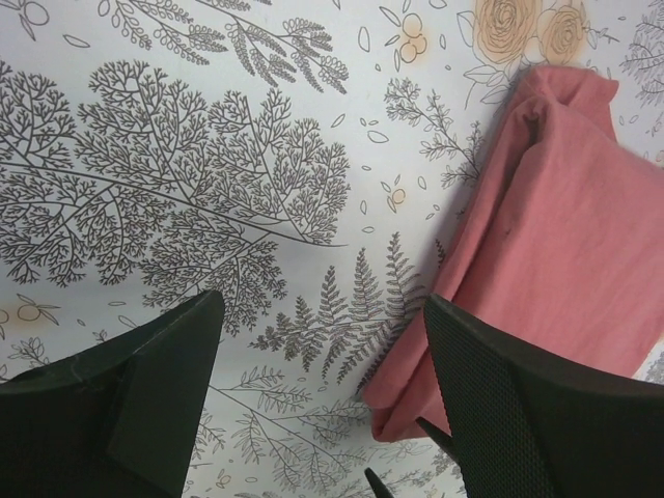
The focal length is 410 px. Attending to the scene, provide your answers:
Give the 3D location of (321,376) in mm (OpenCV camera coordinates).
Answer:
(-2, 67, 222)

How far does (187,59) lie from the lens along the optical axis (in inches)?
5.25

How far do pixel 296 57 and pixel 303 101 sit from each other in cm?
1.6

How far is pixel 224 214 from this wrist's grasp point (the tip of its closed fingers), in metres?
0.052

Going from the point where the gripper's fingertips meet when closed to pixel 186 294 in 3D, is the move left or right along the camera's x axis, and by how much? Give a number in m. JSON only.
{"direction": "left", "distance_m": 0.055}

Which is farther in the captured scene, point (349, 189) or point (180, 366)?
point (349, 189)

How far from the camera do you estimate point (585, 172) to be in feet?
0.682

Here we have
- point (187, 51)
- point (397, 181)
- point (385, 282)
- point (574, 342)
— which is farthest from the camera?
point (574, 342)

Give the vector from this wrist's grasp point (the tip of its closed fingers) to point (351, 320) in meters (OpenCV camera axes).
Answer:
(0.016, 0.017, 0.065)

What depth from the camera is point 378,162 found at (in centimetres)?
18.2

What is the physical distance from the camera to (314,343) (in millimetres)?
210

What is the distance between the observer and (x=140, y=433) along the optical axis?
3.40 inches

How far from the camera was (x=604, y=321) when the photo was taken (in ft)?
0.929

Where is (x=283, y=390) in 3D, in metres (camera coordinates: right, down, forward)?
(-0.021, 0.073, 0.214)

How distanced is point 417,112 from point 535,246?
0.323 ft

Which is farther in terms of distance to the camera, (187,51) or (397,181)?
(397,181)

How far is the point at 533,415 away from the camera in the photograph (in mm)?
70

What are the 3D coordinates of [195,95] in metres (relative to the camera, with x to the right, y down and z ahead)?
(-0.044, -0.054, 0.139)

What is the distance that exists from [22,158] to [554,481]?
160 millimetres

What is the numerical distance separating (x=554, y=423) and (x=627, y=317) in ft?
0.974

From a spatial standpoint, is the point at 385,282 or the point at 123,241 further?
the point at 385,282

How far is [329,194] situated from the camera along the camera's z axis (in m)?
0.178

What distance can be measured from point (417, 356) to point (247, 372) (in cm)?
9.2

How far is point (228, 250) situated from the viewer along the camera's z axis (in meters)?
0.168

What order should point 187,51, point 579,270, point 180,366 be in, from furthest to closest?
point 579,270 → point 187,51 → point 180,366

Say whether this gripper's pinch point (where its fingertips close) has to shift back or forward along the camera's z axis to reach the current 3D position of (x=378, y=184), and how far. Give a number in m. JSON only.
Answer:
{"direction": "forward", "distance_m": 0.037}

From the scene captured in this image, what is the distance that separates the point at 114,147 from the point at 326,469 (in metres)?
0.225
